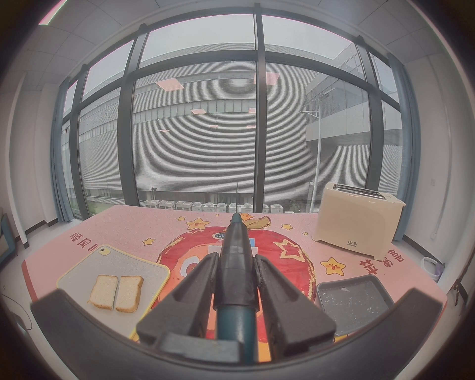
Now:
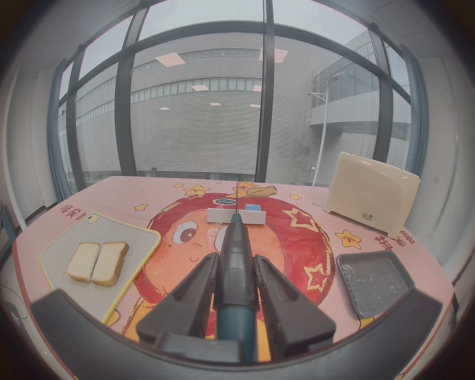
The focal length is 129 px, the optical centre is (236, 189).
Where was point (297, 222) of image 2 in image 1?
[286, 253]
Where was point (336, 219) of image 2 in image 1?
[324, 247]
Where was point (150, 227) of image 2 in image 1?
[159, 262]
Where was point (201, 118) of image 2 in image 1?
[200, 140]
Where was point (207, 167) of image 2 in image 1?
[207, 188]
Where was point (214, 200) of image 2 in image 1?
[214, 235]
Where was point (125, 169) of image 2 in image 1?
[126, 190]
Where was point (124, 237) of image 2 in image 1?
[137, 271]
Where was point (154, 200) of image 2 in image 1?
[160, 232]
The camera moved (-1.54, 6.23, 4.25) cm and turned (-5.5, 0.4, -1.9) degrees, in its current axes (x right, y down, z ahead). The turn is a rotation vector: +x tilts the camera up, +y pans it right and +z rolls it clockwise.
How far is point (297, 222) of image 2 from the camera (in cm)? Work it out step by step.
Match in image 1: (286, 253)
Lens distortion: too large to triangulate
Estimated depth ≈ 26.2 cm
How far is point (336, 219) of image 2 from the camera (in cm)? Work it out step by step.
Match in image 1: (324, 247)
Lens distortion: too large to triangulate
Estimated depth ≈ 26.8 cm
